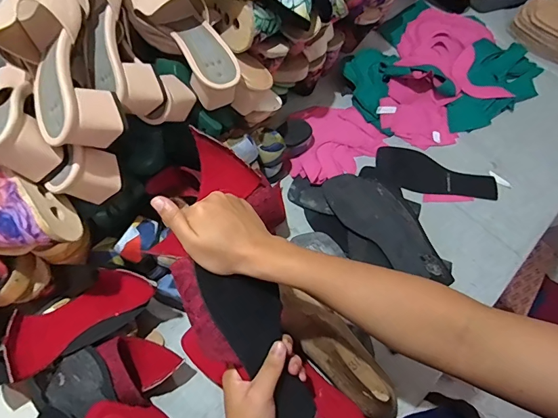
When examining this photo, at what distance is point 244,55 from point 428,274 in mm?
413

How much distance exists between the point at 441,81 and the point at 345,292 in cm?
54.2

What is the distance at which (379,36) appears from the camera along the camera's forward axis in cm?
82.3

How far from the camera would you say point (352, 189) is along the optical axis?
2.095 ft

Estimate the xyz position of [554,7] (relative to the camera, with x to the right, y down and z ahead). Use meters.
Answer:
(0.543, -0.397, 0.770)

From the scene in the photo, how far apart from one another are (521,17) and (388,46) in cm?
27.3

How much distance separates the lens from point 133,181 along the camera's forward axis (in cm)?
54.9

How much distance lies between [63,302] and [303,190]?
0.372 m

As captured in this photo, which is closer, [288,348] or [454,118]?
[288,348]

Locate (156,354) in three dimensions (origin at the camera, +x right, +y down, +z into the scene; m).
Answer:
(-0.157, 0.188, 0.530)

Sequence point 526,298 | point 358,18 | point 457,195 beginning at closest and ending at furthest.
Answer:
point 457,195 → point 358,18 → point 526,298

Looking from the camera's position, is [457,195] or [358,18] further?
[358,18]

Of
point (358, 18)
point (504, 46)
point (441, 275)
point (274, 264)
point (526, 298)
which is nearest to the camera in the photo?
point (274, 264)

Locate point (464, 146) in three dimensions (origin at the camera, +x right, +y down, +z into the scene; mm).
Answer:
(329, -110, 697)

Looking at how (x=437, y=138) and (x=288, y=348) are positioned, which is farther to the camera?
(x=437, y=138)

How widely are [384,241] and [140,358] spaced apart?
14.66 inches

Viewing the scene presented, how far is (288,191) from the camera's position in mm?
660

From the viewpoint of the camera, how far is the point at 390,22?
850mm

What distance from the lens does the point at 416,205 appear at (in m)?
0.643

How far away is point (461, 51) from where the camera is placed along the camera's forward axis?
0.787 metres

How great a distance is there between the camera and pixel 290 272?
37.2 centimetres

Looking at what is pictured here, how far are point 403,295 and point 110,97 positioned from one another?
0.352m

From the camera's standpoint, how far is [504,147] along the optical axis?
2.289ft
